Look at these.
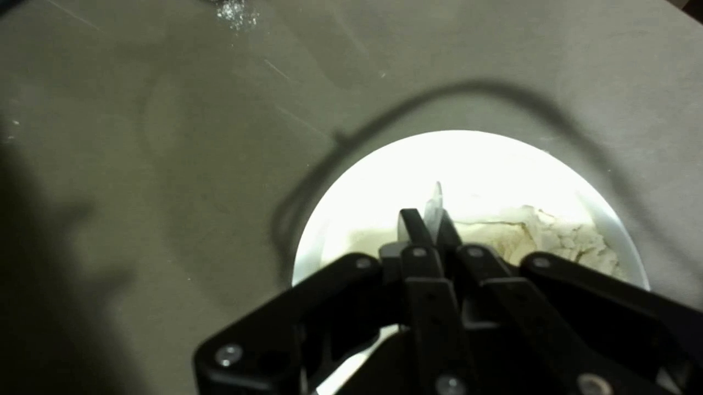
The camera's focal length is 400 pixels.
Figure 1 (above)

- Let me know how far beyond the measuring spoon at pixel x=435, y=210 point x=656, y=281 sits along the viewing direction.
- Point x=656, y=281 sits 52 millimeters further back.
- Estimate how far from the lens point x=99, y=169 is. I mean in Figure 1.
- Around 367 millimeters.
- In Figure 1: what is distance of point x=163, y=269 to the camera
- It's about 332 millimeters away.
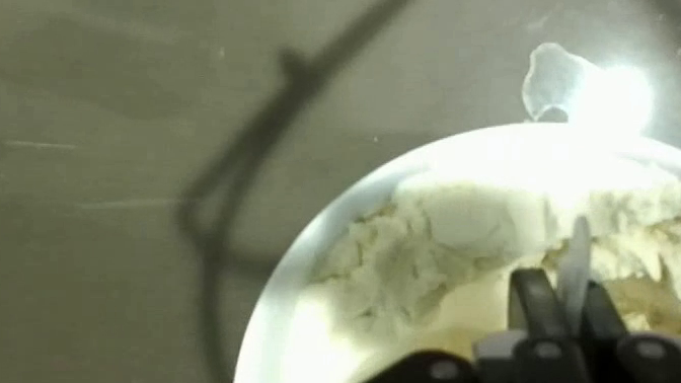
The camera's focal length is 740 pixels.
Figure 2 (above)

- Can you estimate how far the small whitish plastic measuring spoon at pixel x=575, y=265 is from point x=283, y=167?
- It's about 132 millimeters.
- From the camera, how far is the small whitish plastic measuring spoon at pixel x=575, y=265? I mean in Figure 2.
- 159 millimeters, roughly.
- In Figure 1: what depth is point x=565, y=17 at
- About 248 millimeters.
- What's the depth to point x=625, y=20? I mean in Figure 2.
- The camera is 232 millimeters from point x=625, y=20.
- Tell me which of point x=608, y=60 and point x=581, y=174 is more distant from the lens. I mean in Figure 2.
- The farther one is point x=608, y=60.
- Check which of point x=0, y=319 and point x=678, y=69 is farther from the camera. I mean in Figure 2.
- Point x=0, y=319 is farther.
